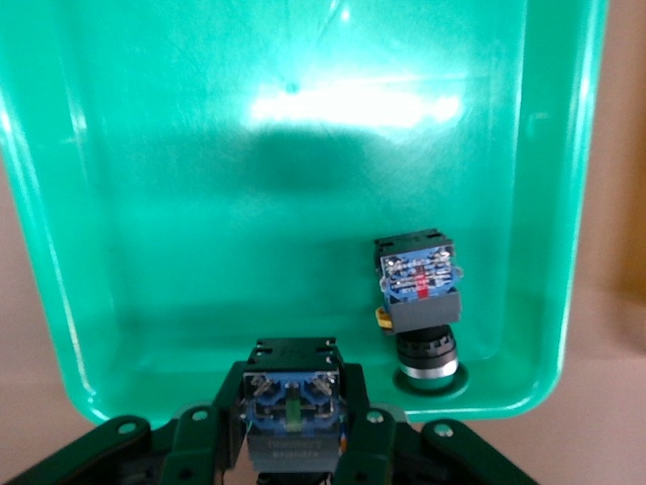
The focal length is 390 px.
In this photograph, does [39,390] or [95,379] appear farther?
[39,390]

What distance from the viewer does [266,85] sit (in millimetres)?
179

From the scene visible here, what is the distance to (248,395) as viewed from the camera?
134 mm

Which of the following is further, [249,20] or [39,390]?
[39,390]

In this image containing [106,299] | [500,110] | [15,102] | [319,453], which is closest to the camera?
[319,453]

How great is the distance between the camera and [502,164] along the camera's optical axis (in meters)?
0.19

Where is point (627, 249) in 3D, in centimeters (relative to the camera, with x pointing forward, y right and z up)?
(20.0, 15.6, -0.3)

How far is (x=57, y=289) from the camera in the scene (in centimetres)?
18.1

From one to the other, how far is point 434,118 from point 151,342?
7.47 inches

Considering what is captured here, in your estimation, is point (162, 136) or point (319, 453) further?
point (162, 136)

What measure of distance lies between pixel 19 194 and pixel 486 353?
239mm

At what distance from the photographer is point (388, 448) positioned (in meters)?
0.10

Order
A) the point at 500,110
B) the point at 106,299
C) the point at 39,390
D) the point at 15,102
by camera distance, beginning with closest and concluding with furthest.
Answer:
the point at 15,102
the point at 500,110
the point at 106,299
the point at 39,390

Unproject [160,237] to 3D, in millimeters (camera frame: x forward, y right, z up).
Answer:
(200, -84, 3)

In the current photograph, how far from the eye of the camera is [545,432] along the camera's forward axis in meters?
0.23

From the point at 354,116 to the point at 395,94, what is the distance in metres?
0.02

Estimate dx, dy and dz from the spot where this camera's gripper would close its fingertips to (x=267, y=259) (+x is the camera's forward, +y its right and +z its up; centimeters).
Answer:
(3.8, -1.9, 5.2)

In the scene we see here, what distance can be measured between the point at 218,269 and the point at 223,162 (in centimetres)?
5.5

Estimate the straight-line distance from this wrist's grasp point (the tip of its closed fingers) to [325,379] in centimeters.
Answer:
3.7

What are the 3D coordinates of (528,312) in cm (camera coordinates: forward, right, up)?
(19.8, 10.3, -3.5)

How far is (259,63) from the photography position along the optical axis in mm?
177

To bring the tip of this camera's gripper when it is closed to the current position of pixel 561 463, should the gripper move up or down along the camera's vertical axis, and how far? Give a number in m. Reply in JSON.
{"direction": "down", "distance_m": 0.075}

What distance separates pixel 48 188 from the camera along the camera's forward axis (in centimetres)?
17.2

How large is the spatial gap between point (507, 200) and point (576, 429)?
0.15 metres

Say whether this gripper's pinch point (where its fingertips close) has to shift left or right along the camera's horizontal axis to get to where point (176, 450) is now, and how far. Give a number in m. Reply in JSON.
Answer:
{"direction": "left", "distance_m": 0.026}

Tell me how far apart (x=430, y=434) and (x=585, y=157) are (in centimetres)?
13.6

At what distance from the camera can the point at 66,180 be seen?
7.05 inches
